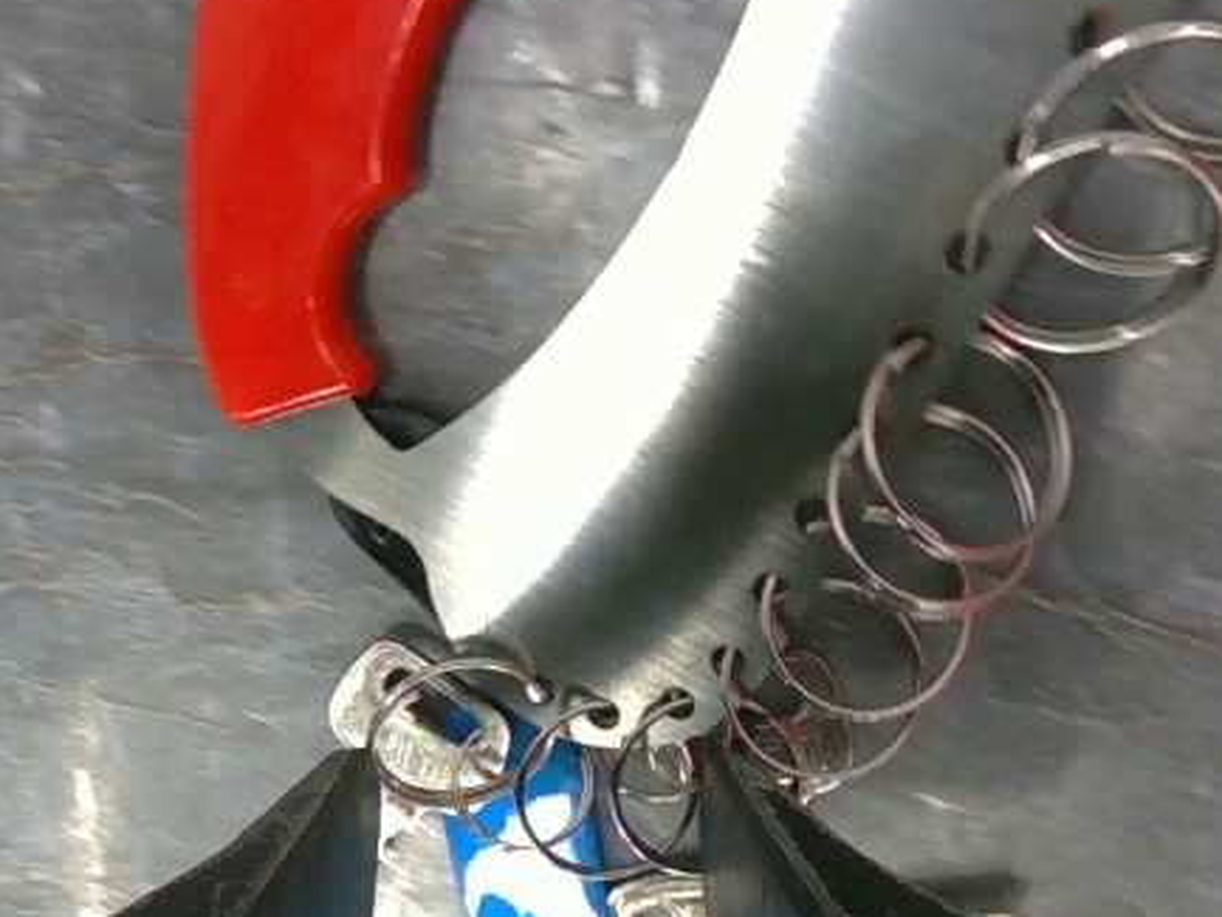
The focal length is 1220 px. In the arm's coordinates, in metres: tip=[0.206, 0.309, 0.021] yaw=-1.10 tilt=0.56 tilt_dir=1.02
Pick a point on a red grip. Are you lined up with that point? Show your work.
Red grip: at (323, 29)
Where the gripper would land: (548, 764)
Offset right in the image ≈ -0.024 m
Offset up in the image ≈ 0.084 m
Image right, in the arm's axes = (cos(yaw), sin(yaw)) = (cos(-1.10), sin(-1.10)) = (0.454, -0.891)
Image up, in the arm's axes = (-sin(yaw), cos(yaw)) = (0.891, 0.454)
Move = offset right * image right + offset up * image up = -0.024 * (0.454, -0.891) + 0.084 * (0.891, 0.454) = (0.064, 0.060) m
Target = tip + move = (0.206, 0.309) + (0.064, 0.060) = (0.270, 0.369) m
Length of the move = sqrt(0.064^2 + 0.060^2) = 0.088 m
Lined up (within 0.02 m)? 0.088 >= 0.02, so no
